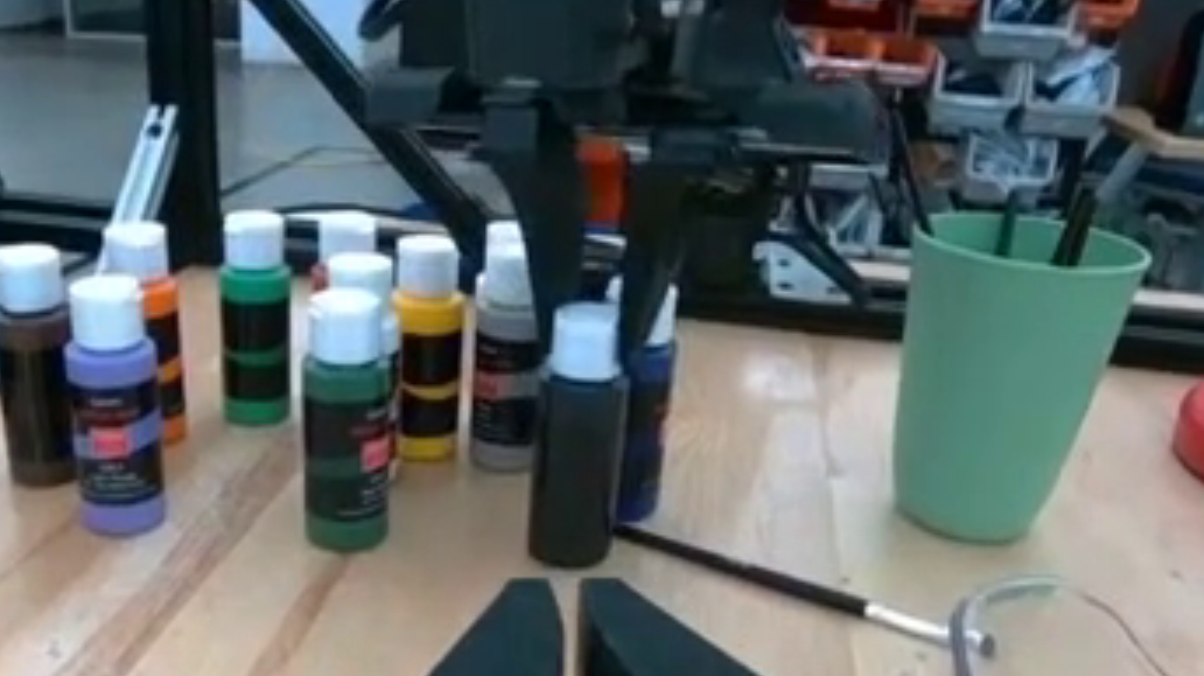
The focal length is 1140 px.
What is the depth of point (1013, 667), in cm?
39.3
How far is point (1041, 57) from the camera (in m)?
1.954
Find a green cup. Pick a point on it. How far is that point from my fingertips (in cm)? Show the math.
Where the fingertips would meet: at (558, 625), depth ~ 10.9 cm
Green cup: at (1016, 320), depth ~ 42.2 cm
Ahead = object depth - fingertip depth = 42.2 - 10.9 = 31.3 cm
Right of the fingertips ~ 20.2 cm
Down from the fingertips ~ -6.0 cm
Distance = sqrt(ahead**2 + right**2 + down**2) = sqrt(31.3**2 + 20.2**2 + (-6.0)**2) = 37.7 cm
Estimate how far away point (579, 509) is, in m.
0.438
